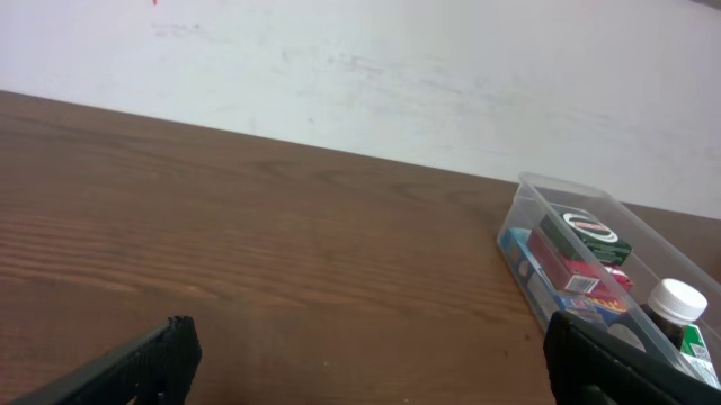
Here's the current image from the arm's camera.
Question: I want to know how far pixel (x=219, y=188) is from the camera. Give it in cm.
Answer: 44.1

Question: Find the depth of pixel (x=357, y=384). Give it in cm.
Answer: 27.0

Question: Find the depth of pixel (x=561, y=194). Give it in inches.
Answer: 17.9

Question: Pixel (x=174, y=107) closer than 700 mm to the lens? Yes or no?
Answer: yes

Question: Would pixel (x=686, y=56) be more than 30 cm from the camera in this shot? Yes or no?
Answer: yes

